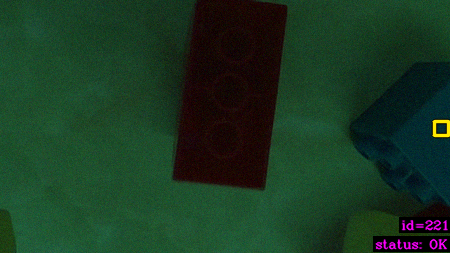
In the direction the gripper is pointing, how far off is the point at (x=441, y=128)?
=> ~5.6 cm
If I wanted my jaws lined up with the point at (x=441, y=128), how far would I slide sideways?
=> 8.7 cm right
